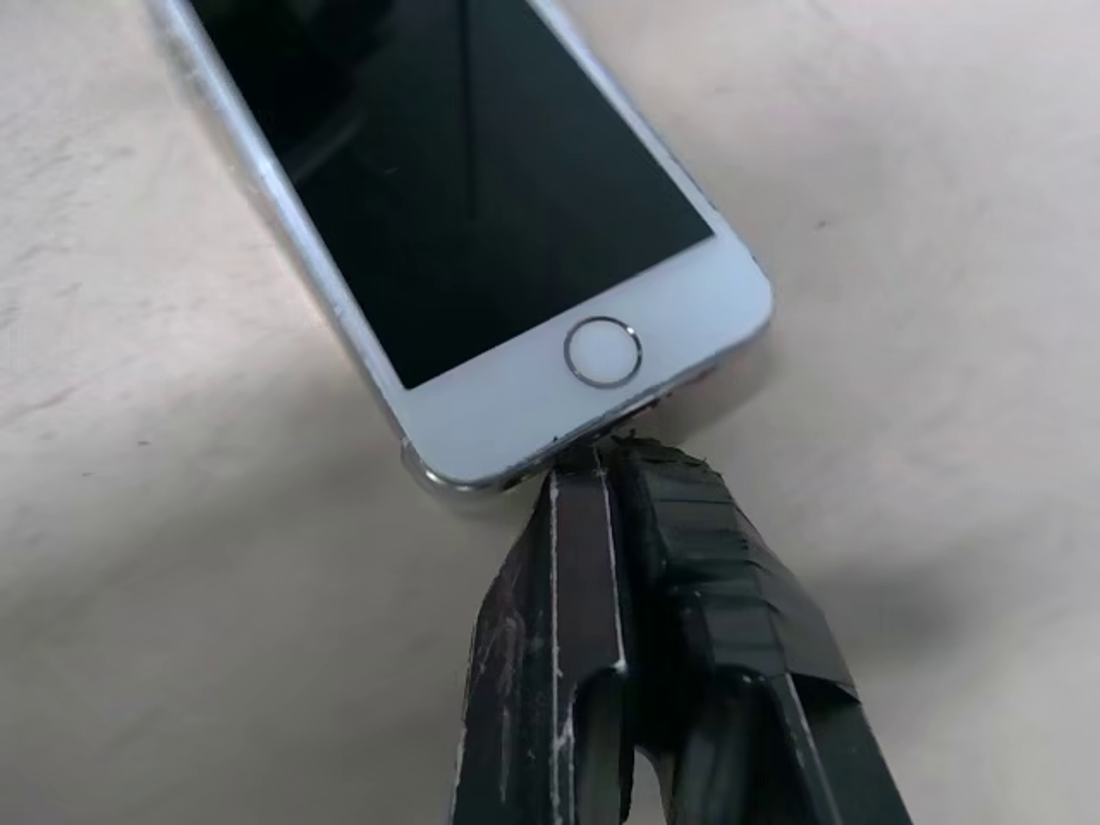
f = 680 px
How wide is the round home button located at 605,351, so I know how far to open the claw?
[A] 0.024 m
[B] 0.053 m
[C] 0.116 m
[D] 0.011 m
[D]
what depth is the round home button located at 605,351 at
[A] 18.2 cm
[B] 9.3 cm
[B]
